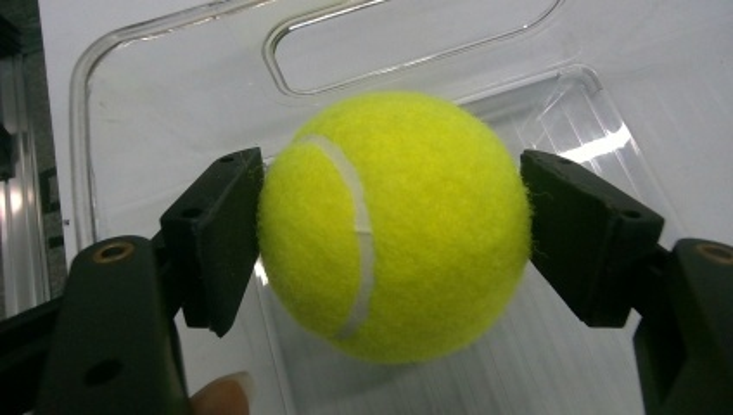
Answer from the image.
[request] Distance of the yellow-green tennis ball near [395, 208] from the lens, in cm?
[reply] 8.0 cm.
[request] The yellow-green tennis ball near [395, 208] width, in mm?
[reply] Maybe 66 mm.
